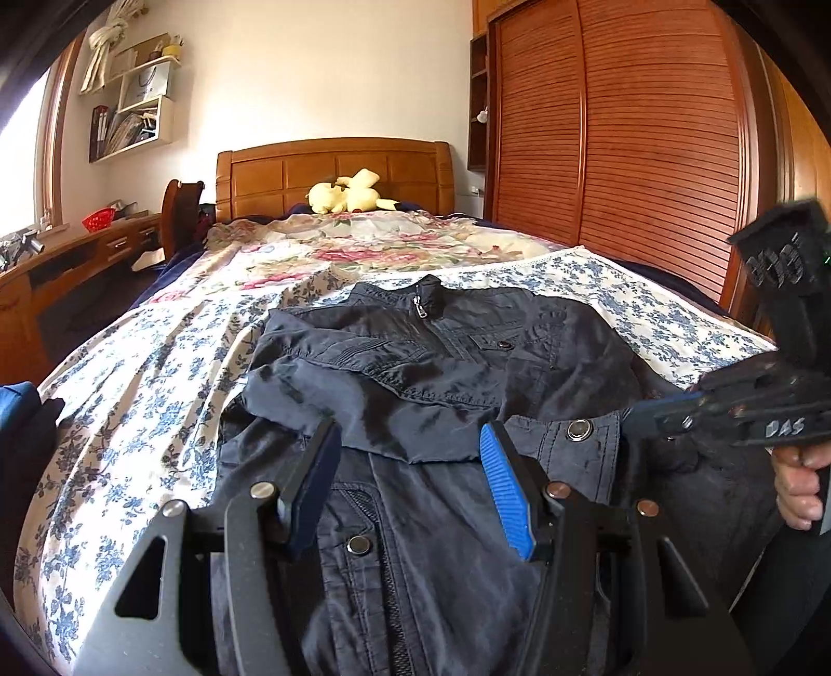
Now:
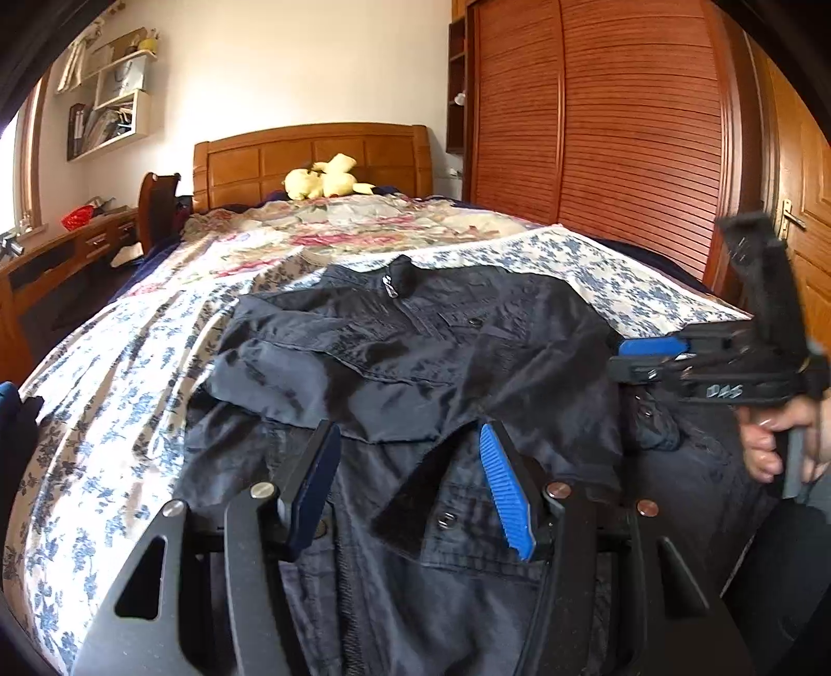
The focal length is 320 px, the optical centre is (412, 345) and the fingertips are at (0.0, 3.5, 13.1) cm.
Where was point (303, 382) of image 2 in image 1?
[340, 402]
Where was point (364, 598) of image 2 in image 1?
[412, 612]
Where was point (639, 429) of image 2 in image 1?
[660, 452]
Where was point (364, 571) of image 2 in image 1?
[410, 586]
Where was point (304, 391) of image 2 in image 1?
[341, 411]
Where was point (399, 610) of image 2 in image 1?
[446, 621]
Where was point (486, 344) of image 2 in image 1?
[521, 368]
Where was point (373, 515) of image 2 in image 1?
[419, 534]
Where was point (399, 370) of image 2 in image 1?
[434, 392]
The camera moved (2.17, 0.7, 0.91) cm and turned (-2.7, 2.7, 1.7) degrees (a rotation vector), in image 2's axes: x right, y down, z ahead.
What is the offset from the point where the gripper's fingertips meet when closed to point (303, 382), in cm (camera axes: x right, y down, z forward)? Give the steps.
Same point in image 1: (340, 402)
Lens distortion: too large to triangulate
Estimated depth ≈ 28.5 cm
Right of the camera ≈ -10.2 cm
Down from the camera ≈ 3.5 cm
Offset = (right, down, depth) − fingertips = (-10.2, 3.5, 28.5) − (0.0, 3.5, 13.1) = (-10.2, 0.0, 15.4) cm
Would closing now pinch that exact spot? no
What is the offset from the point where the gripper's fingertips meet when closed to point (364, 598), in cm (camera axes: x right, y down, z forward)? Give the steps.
Same point in image 1: (412, 612)
Lens distortion: too large to triangulate
Estimated depth ≈ 12.1 cm
Right of the camera ≈ -2.4 cm
Down from the camera ≈ 12.6 cm
Offset = (right, down, depth) − fingertips = (-2.4, 12.6, 12.1) − (0.0, 3.5, 13.1) = (-2.4, 9.1, -1.0) cm
Would closing now pinch that exact spot? no
